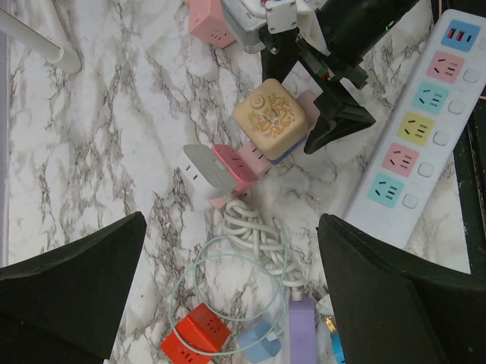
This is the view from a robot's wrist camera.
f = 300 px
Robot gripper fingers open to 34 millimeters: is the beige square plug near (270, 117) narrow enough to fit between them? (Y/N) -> N
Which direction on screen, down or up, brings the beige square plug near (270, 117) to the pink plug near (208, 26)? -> Up
